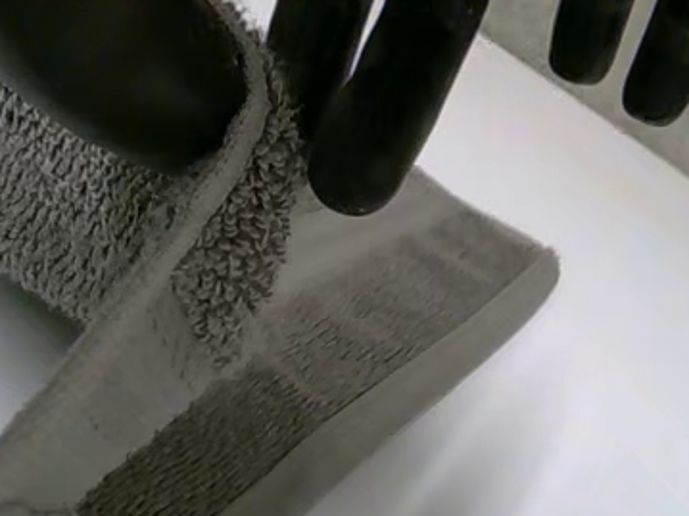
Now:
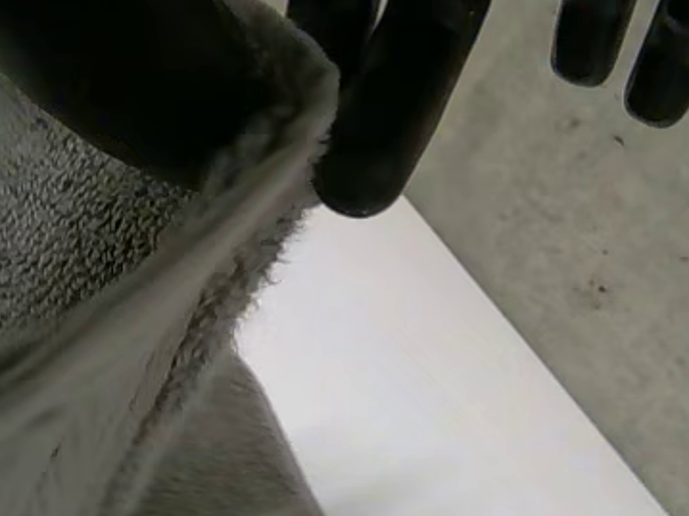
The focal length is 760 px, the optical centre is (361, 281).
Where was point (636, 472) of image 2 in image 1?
[650, 150]
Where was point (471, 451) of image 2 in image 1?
[515, 154]
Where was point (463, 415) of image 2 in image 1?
[500, 130]
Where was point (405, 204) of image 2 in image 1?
out of view
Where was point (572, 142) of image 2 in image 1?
out of view
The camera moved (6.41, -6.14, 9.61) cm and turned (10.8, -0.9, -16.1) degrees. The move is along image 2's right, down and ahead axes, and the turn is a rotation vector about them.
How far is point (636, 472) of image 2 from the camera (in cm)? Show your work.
Same point in image 1: (650, 150)
Lens distortion: small
Corrected for the turn = (650, 150) rotated by (-10.8, 0.9, 16.1) degrees = (667, 379)
Shift in y = 379 - 472 = -93 px
Pixels from centre = 379 - 281 = 98 px
Depth = (focal length * move down - pixels from centre * move ahead) / shift = (760 * (-6.14) - 98 * 9.61) / (-93) = (-4666.4 - 941.78) / (-93) = -5608.18 / (-93) = 60.3 cm
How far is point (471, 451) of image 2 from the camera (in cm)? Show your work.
Same point in image 1: (515, 154)
Lens distortion: small
Corrected for the turn = (515, 154) rotated by (-10.8, 0.9, 16.1) degrees = (535, 345)
Shift in y = 345 - 451 = -106 px
Pixels from centre = 345 - 281 = 64 px
Depth = (focal length * move down - pixels from centre * move ahead) / shift = (760 * (-6.14) - 64 * 9.61) / (-106) = (-4666.4 - 615.04) / (-106) = -5281.44 / (-106) = 49.8 cm
